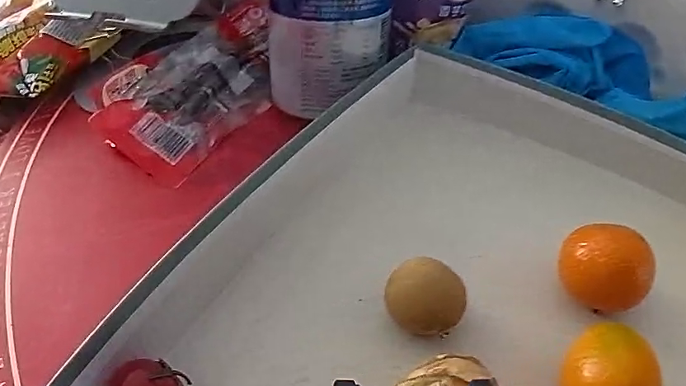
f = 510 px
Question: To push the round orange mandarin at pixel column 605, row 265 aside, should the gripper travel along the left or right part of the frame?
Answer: Right.

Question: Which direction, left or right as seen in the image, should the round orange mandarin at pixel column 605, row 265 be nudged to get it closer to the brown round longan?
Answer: Left.

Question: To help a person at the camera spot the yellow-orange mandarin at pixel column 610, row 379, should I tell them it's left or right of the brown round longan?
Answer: Right.

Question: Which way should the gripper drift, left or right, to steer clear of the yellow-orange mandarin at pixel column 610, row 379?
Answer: Left.

